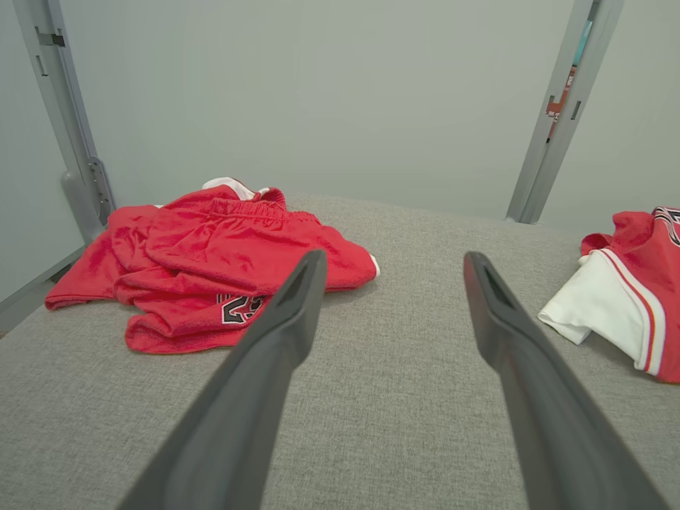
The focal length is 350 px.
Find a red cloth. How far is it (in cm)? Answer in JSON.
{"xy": [218, 268], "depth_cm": 25.7}
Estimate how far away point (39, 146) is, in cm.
61.5
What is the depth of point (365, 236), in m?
0.375
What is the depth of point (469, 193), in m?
0.756
